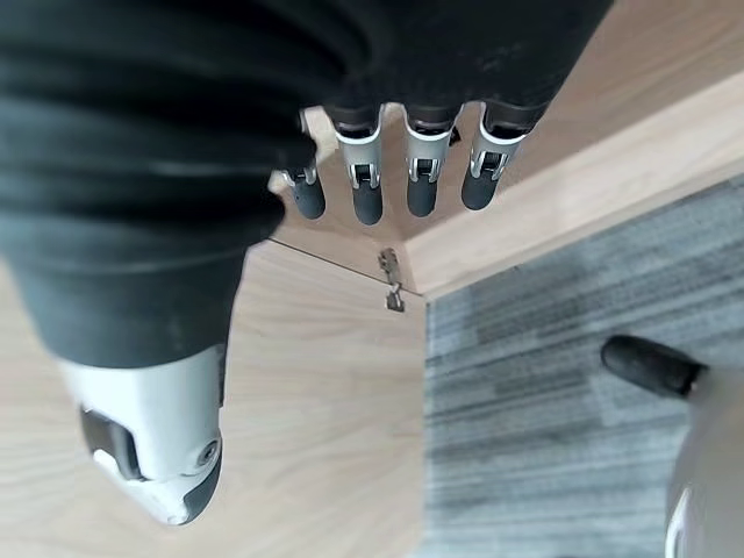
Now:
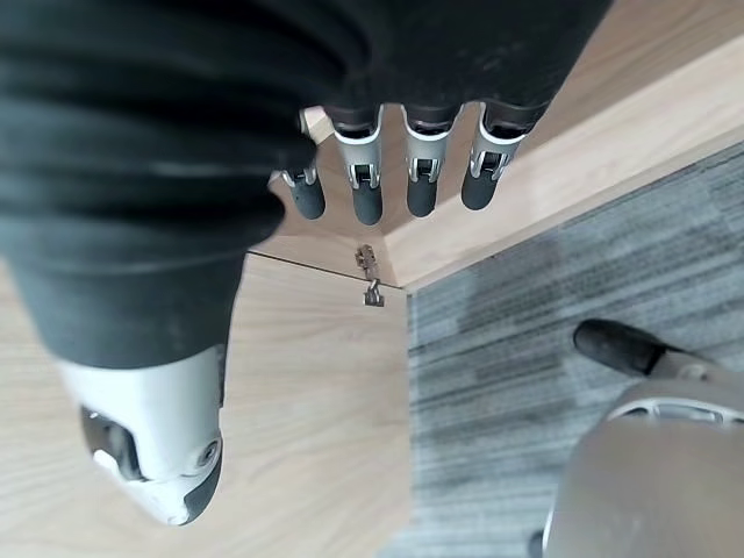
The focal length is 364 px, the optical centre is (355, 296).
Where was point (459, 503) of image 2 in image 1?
[473, 526]
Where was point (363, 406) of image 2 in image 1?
[380, 414]
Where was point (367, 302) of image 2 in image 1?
[389, 306]
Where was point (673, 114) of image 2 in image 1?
[709, 128]
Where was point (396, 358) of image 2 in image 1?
[416, 366]
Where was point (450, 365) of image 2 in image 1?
[467, 378]
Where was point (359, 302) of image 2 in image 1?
[381, 305]
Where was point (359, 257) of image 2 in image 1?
[382, 260]
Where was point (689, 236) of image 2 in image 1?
[723, 253]
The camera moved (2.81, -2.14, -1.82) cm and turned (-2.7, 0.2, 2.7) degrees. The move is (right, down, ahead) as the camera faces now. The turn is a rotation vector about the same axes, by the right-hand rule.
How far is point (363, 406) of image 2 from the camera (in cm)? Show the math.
In image 1: (380, 414)
Lens distortion: small
With the camera's turn undone = (380, 414) rotated by (2.7, -0.2, -2.7) degrees = (383, 394)
Parallax in x = 383 - 363 = 20 px
Pixels from centre = 383 - 355 = 28 px
Depth = (focal length × move right - pixels from centre × move ahead) / parallax = (364 × 2.81 - 28 × (-1.82)) / 20 = (1022.84 - (-50.96)) / 20 = 1073.8 / 20 = 53.7 cm
